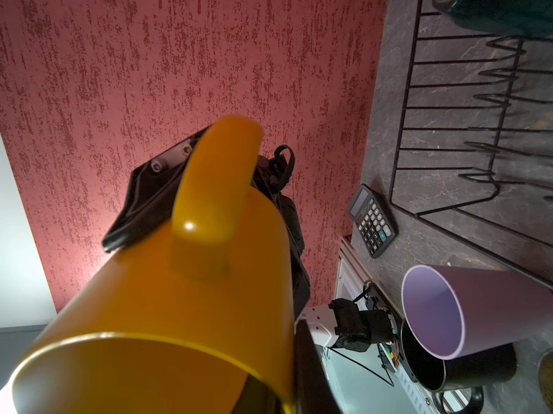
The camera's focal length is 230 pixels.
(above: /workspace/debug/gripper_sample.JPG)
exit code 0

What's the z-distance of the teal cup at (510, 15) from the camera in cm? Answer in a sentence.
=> The depth is 20.2 cm.
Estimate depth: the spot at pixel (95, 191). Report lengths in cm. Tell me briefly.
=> 66.0 cm, roughly.
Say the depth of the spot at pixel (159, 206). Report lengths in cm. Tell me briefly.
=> Maybe 8.5 cm.
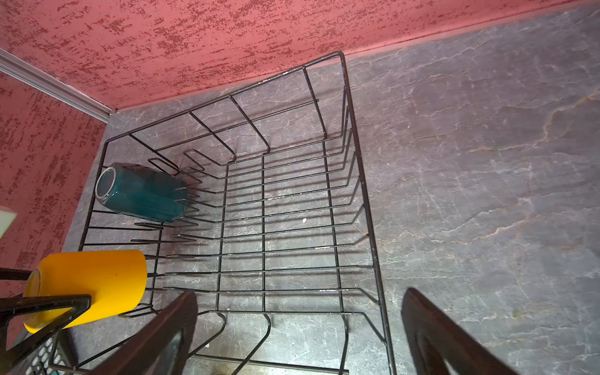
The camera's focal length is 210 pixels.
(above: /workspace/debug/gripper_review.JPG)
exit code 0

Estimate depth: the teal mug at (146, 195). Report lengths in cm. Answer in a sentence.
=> It's roughly 33.4 cm from the lens.
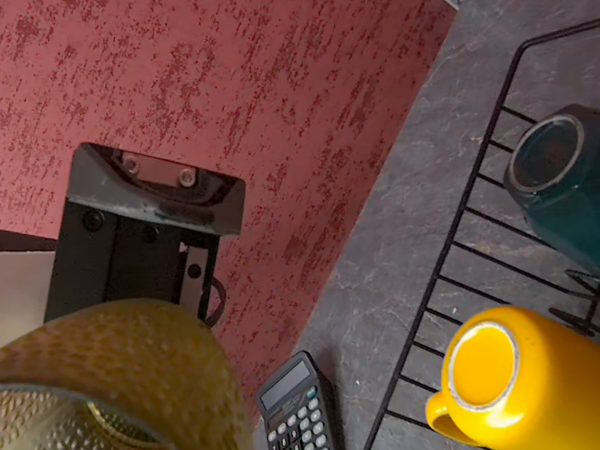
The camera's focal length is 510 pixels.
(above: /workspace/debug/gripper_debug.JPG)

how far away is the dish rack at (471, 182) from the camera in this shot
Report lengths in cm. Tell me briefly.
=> 40.7 cm, roughly.
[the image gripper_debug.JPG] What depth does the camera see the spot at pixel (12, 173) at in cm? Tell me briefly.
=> 61.0 cm from the camera.
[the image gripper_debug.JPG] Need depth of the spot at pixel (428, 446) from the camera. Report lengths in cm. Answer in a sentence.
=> The spot at pixel (428, 446) sits about 48.5 cm away.
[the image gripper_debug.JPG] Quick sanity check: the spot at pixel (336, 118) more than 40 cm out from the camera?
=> Yep
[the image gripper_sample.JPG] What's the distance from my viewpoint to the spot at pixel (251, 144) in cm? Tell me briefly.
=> Looks like 7.9 cm.
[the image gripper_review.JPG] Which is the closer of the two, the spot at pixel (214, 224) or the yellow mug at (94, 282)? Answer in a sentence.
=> It looks like the yellow mug at (94, 282) is nearer.
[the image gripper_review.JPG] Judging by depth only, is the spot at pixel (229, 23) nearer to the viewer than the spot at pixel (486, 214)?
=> Nope
